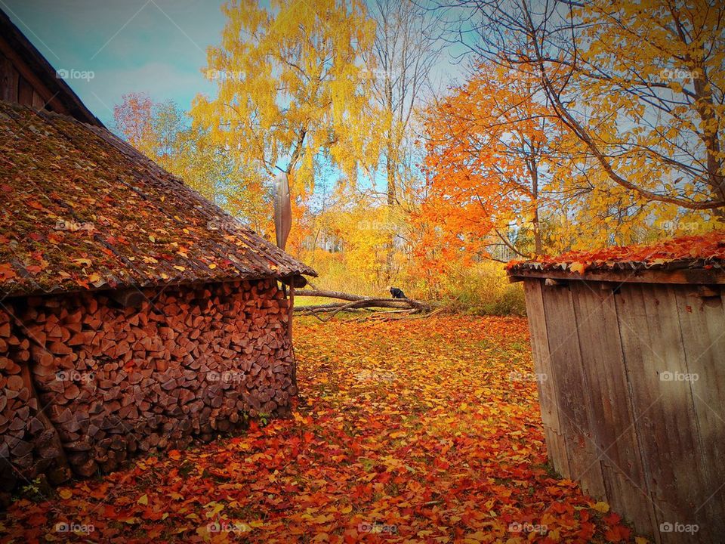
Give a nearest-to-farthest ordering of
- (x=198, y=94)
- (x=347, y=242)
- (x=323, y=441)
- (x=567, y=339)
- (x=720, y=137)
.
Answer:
1. (x=567, y=339)
2. (x=323, y=441)
3. (x=720, y=137)
4. (x=198, y=94)
5. (x=347, y=242)

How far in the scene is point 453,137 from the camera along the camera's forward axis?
9555 mm

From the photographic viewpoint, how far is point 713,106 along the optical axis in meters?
5.47

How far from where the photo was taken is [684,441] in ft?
9.29

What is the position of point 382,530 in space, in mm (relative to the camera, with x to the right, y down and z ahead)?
(163, 2111, 3467)

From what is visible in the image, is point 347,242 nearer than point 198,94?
No

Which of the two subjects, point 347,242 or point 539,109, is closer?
point 539,109

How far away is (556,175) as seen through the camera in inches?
300

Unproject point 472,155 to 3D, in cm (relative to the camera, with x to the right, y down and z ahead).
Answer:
(272, -288, 1050)

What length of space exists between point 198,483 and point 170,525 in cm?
65

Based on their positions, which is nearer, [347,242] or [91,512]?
[91,512]

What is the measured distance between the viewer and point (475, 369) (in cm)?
838

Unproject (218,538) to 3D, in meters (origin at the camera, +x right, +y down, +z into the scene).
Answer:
(-1.11, 2.05, 3.27)

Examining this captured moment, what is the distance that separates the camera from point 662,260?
2.65m

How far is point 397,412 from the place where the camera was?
6297mm

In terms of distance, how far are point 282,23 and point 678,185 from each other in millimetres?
17598

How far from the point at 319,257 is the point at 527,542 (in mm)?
24205

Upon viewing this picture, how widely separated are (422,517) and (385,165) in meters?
18.1

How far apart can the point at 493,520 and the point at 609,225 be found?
5.49 metres

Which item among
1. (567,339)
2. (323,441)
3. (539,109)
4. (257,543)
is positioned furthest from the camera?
(539,109)

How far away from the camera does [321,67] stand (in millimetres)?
19562

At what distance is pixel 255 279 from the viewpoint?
5.44 m

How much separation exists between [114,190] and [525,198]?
330 inches
